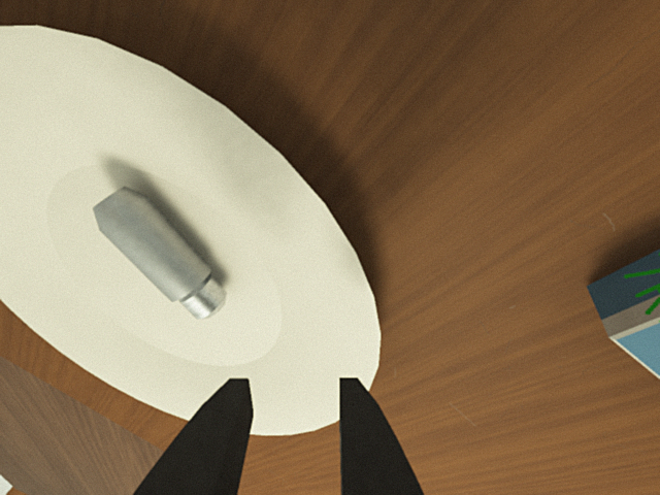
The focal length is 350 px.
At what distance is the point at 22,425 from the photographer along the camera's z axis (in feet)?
1.290

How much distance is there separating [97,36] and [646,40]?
0.450ft

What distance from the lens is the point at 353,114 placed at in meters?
0.096

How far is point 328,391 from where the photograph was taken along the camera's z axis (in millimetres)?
154

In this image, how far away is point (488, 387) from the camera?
0.476 feet

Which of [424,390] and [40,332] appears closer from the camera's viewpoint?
[424,390]

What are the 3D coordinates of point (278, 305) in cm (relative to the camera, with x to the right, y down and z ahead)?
(-2.1, 2.4, 14.5)

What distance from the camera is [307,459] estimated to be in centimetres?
23.5

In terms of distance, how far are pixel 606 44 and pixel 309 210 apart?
0.075 meters

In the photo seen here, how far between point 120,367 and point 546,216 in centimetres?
22.2

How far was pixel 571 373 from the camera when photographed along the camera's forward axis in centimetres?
12.9

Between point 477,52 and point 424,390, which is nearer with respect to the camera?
point 477,52

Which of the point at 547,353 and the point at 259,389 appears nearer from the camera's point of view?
the point at 547,353

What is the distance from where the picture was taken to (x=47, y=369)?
269 mm

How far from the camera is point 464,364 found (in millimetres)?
141

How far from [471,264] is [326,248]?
0.048 meters

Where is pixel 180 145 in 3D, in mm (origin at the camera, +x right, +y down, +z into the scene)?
(-44, -30, 103)
